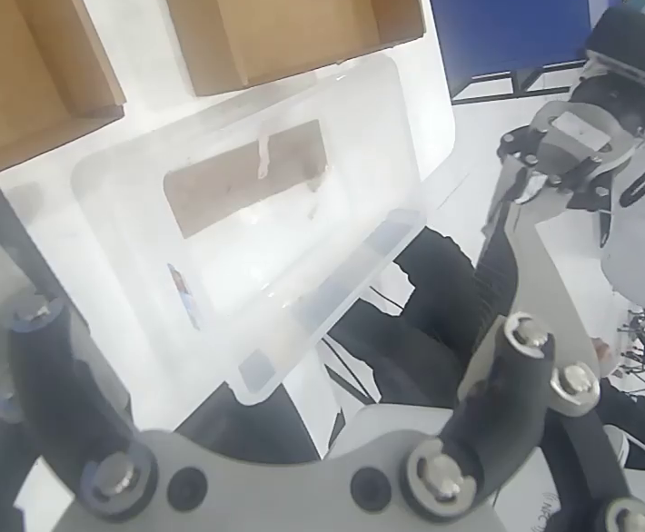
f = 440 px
the surface at (217, 184) camera range	40.1 centimeters.
3D dist the surface at (217, 184) to the surface at (459, 57)	117.0 centimeters.
the surface at (59, 512) range from camera	33.7 centimeters.
nearer of the surface at (300, 156) and the surface at (468, 210)	The surface at (300, 156).
deeper of the surface at (610, 47) and the surface at (336, 268)	The surface at (336, 268).
straight-line distance the surface at (336, 268) to the surface at (300, 156)	13.3 centimeters.
the surface at (459, 57) distance to camera	128.2 centimeters.
